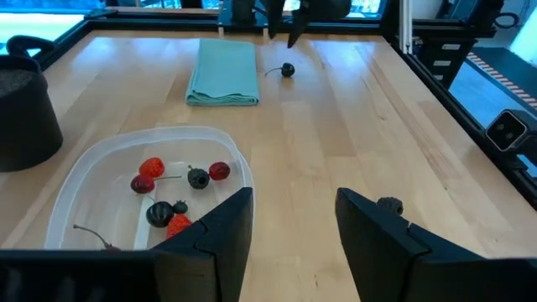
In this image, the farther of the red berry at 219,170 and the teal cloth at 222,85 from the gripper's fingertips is the teal cloth.
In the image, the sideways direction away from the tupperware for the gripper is right.
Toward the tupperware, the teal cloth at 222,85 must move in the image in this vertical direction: down.
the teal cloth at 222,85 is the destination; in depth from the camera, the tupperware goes farther
